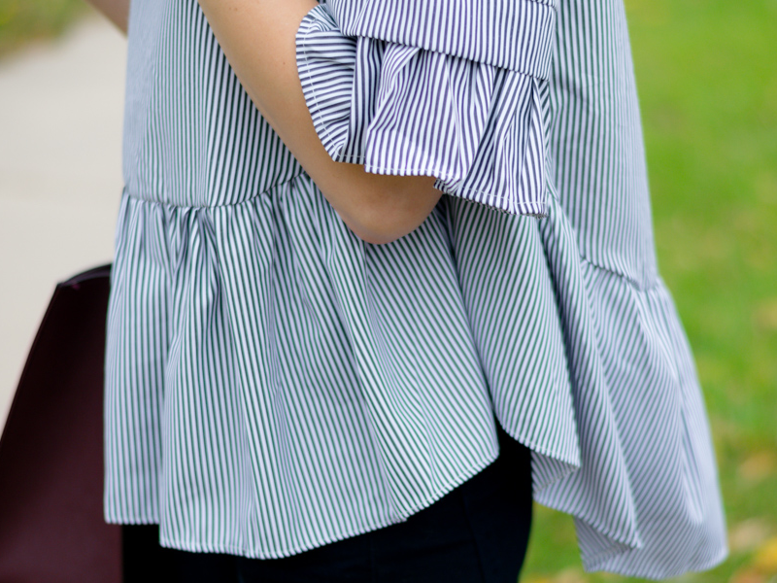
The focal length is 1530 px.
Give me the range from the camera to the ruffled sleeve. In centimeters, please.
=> About 91.4 centimetres
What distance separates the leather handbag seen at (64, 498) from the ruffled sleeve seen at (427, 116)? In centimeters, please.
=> About 49.6 centimetres
